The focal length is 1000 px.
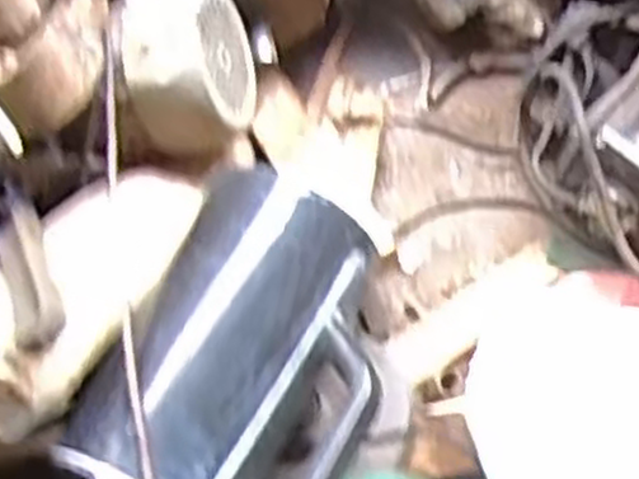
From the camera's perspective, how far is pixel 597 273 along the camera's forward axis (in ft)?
2.92

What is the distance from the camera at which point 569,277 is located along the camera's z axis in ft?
2.92

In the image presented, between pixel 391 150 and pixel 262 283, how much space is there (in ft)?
1.06

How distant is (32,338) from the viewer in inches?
22.16

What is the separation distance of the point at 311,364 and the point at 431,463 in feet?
0.49

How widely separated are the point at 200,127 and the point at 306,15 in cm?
19.9

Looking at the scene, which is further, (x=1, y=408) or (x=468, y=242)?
(x=468, y=242)

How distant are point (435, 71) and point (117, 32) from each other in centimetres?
34.9

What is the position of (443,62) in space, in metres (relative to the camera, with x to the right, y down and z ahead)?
(0.127, -0.180, 1.010)

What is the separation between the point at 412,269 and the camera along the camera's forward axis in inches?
36.23

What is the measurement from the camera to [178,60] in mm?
780

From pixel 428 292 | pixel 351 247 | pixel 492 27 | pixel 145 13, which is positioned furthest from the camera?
pixel 492 27

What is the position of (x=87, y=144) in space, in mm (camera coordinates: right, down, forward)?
(-185, -76, 797)

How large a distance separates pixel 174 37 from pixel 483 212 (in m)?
0.34

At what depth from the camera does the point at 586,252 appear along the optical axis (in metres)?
0.90

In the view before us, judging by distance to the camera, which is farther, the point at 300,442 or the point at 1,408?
the point at 300,442

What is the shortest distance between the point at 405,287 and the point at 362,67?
242 millimetres

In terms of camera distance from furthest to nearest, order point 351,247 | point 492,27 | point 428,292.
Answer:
point 492,27
point 428,292
point 351,247

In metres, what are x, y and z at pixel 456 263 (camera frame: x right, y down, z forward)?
(0.127, 0.022, 0.923)

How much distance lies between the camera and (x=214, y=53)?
808mm

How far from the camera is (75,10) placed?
2.343 ft

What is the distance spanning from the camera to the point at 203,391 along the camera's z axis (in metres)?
0.65

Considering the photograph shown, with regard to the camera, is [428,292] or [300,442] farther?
[428,292]
